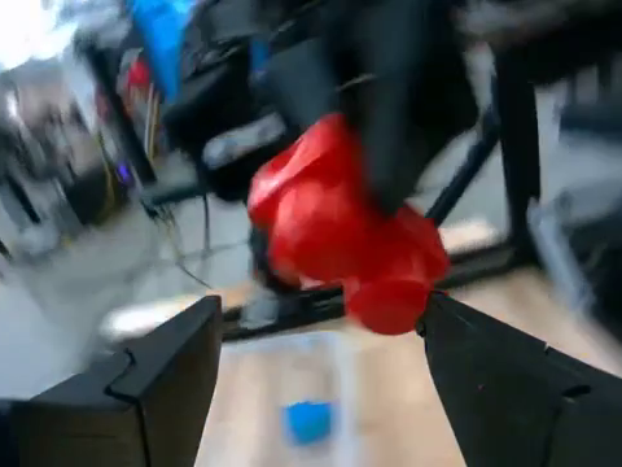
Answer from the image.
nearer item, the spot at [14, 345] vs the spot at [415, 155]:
spot at [415, 155]
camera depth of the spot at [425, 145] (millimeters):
134
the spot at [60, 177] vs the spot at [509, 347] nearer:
spot at [509, 347]
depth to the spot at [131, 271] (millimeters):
3413
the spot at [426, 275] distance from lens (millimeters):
116
